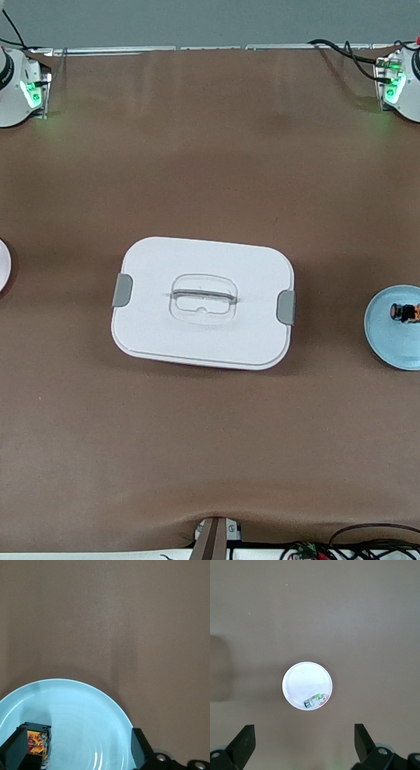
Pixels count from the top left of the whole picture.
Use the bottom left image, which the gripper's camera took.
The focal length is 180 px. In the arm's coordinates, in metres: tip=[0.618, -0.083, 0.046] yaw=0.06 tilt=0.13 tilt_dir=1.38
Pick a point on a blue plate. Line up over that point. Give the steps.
Blue plate: at (79, 714)
Going straight down, the gripper lands at: (80, 725)
Offset right in the image ≈ -0.001 m
Offset up in the image ≈ 0.012 m
Image right, in the arm's axes = (cos(yaw), sin(yaw)) = (cos(0.06), sin(0.06)) = (0.998, 0.060)
Image up, in the arm's axes = (-sin(yaw), cos(yaw)) = (-0.060, 0.998)
Move = offset right × image right + offset up × image up = -0.001 × (0.998, 0.060) + 0.012 × (-0.060, 0.998) = (-0.002, 0.012) m
Goal = tip + move = (0.618, -0.083) + (-0.002, 0.012) = (0.616, -0.071) m
Distance to move = √((-0.002)² + 0.012²) = 0.012 m
Lined up before the move (within 0.02 m)? 0.012 < 0.02, so yes
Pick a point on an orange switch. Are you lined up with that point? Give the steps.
Orange switch: at (36, 742)
Going straight down, the gripper lands at: (80, 725)
Offset right in the image ≈ -0.046 m
Offset up in the image ≈ -0.011 m
Image right, in the arm's axes = (cos(yaw), sin(yaw)) = (cos(0.06), sin(0.06)) = (0.998, 0.060)
Image up, in the arm's axes = (-sin(yaw), cos(yaw)) = (-0.060, 0.998)
Move = offset right × image right + offset up × image up = -0.046 × (0.998, 0.060) + (-0.011) × (-0.060, 0.998) = (-0.045, -0.014) m
Goal = tip + move = (0.618, -0.083) + (-0.045, -0.014) = (0.573, -0.097) m
Distance to move = √((-0.045)² + (-0.014)²) = 0.047 m
Lined up (within 0.02 m)? 0.047 ≥ 0.02, so no
